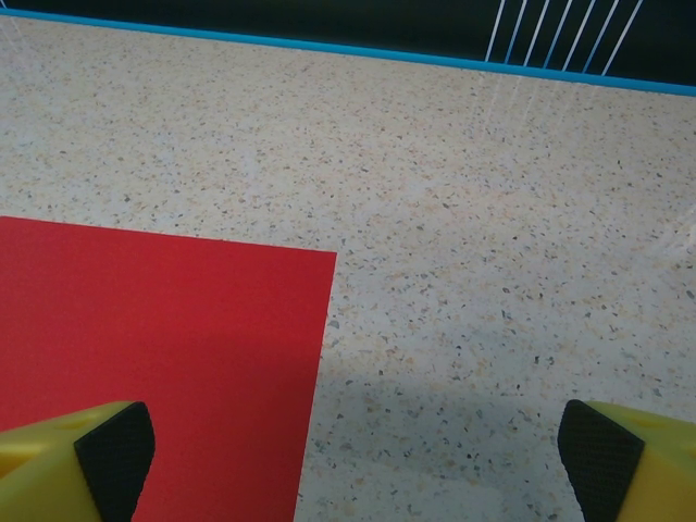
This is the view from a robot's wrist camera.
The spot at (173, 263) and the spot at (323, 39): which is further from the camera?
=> The spot at (323, 39).
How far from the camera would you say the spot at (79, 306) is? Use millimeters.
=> 202 mm.
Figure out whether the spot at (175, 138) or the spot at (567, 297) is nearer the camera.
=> The spot at (567, 297).
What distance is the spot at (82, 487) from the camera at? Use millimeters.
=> 72 mm.
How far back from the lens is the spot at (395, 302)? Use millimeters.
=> 211 mm.
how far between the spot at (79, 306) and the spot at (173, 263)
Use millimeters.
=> 47 mm.
